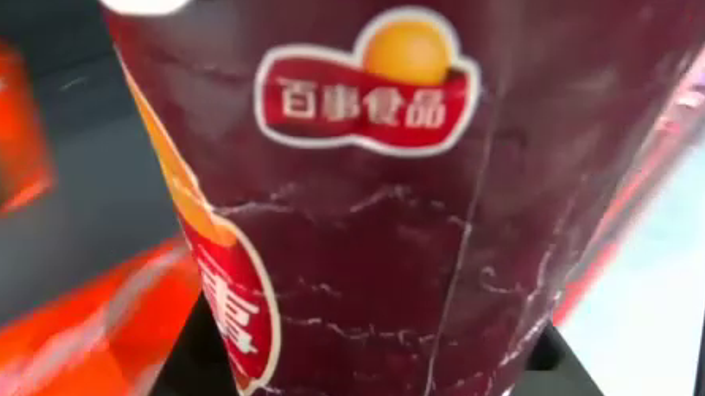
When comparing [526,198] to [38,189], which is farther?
[38,189]

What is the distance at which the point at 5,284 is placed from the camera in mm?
304

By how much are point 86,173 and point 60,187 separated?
0.023 meters

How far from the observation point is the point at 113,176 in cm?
40.0

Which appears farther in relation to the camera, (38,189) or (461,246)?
(38,189)

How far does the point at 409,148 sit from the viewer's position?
44mm

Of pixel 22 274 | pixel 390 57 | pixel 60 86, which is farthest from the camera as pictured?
pixel 60 86

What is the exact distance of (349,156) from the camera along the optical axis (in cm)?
4.4

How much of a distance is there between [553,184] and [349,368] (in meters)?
0.030

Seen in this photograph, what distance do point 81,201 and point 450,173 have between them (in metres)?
0.386

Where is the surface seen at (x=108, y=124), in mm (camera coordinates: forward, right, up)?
(452, -214, 65)

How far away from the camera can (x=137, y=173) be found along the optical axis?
1.334ft

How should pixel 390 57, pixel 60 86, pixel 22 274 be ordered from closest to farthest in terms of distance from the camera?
pixel 390 57, pixel 22 274, pixel 60 86

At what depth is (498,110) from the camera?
0.139 feet

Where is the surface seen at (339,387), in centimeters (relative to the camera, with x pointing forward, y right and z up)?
(6.1, -0.2, -2.3)

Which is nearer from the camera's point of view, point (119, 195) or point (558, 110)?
point (558, 110)

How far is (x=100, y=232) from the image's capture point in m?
0.352

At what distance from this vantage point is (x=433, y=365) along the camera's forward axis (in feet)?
0.196

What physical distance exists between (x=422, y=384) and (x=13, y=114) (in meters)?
0.370

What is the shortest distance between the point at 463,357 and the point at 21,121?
37.6 cm

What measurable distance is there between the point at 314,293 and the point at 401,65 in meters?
0.025

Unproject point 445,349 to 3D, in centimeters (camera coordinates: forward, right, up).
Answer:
(5.8, 1.0, -1.7)

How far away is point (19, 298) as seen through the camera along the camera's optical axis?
297mm
